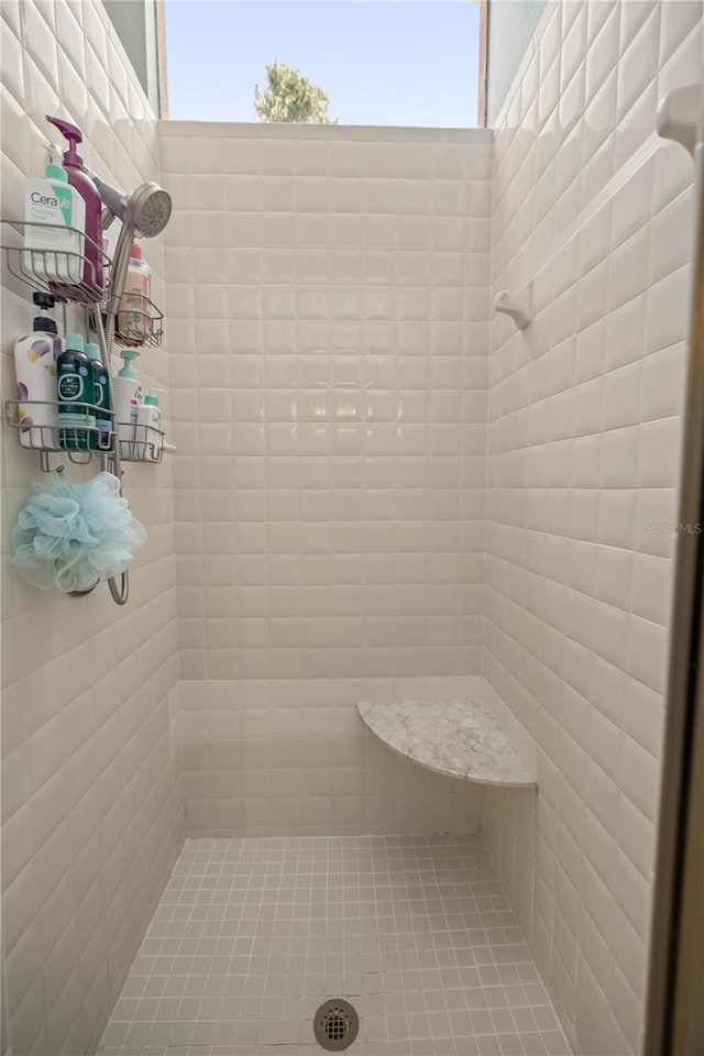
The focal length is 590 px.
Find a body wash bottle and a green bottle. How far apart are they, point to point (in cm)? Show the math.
Body wash bottle: pixel (90, 204), depth ≈ 85.0 cm
Green bottle: pixel (75, 395), depth ≈ 79.0 cm
Gap in the image plane ≈ 29.0 cm
Depth gap = 85.0 - 79.0 = 6.0 cm
Distance = √(gap in the image plane² + depth gap²) = √(29.0² + 6.0²) = 29.6 cm
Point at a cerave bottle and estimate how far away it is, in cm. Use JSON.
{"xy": [54, 228], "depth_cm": 76.0}
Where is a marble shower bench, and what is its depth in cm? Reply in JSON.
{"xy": [450, 737], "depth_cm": 132.9}
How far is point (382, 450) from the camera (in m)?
1.47
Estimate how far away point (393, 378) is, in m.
1.45
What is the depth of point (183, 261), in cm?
139.8
